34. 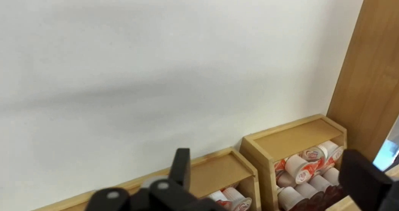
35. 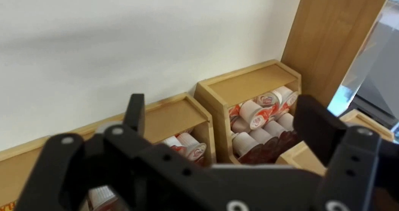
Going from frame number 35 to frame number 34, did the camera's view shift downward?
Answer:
no
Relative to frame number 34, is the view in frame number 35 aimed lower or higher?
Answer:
lower
